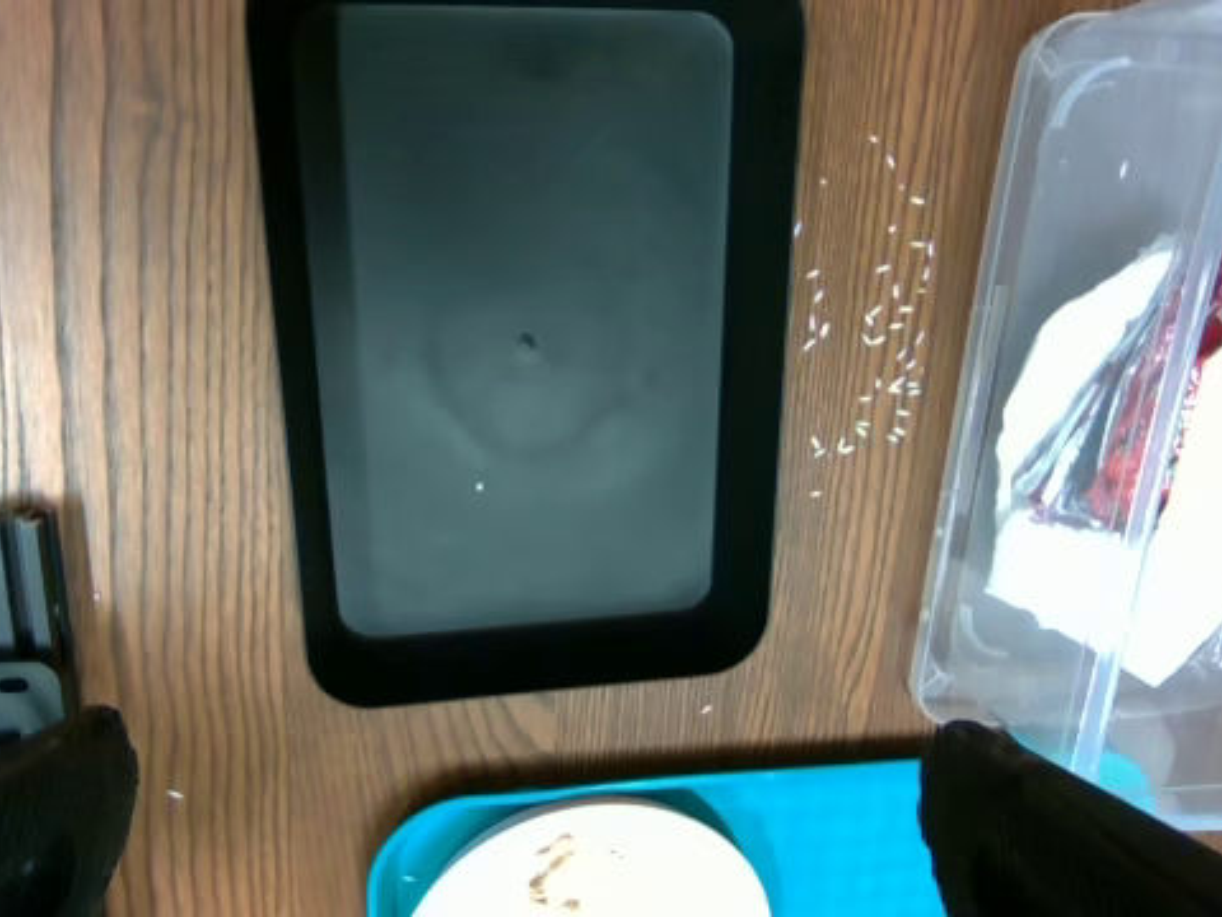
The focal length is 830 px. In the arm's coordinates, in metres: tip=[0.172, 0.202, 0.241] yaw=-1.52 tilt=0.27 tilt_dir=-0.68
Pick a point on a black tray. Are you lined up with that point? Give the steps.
Black tray: pixel (525, 154)
Going straight down, the gripper lands at: (419, 389)
Offset right in the image ≈ 0.042 m
Offset up in the image ≈ 0.090 m
Image right, in the arm's axes = (cos(yaw), sin(yaw)) = (cos(-1.52), sin(-1.52)) = (0.051, -0.999)
Image up, in the arm's axes = (-sin(yaw), cos(yaw)) = (0.999, 0.051)
Move = offset right × image right + offset up × image up = 0.042 × (0.051, -0.999) + 0.090 × (0.999, 0.051) = (0.092, -0.037) m
New position = tip + move = (0.172, 0.202) + (0.092, -0.037) = (0.264, 0.165) m
Distance to move = √(0.092² + (-0.037)²) = 0.099 m
Lined up (within 0.02 m)? 0.099 ≥ 0.02, so no
